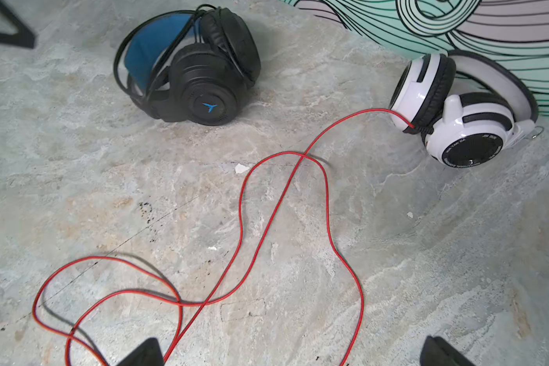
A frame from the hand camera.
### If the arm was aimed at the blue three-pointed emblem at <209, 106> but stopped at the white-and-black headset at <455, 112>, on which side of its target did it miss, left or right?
right

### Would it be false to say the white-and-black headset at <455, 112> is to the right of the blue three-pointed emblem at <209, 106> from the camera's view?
no

